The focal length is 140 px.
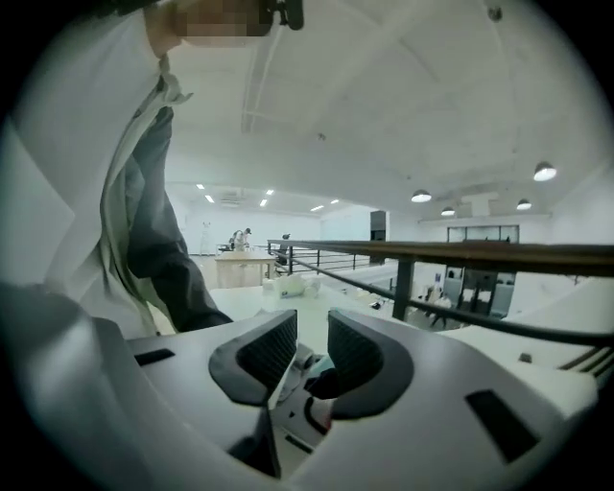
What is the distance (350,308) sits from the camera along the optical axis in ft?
1.869

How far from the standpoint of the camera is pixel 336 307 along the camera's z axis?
1.898 ft

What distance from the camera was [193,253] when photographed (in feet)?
16.879
